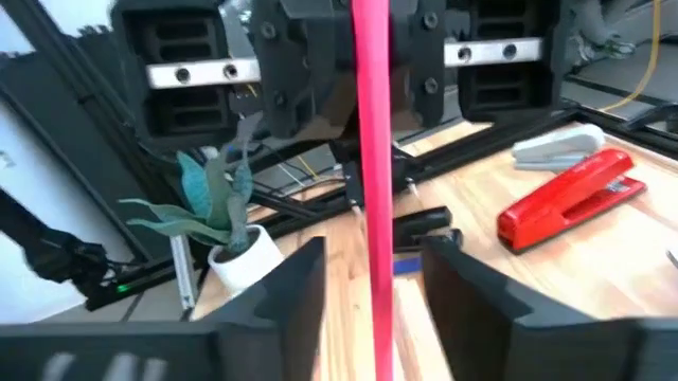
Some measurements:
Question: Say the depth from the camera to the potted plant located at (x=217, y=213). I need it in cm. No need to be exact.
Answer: 46 centimetres

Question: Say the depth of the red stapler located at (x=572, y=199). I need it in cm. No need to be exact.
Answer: 39 centimetres

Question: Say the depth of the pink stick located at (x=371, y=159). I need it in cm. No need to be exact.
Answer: 9 centimetres

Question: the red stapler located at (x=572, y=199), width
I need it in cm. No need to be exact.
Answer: 6 centimetres

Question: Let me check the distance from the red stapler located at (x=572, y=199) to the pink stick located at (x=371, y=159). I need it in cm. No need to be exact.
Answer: 39 centimetres

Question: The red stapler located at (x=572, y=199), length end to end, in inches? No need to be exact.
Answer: 7 inches

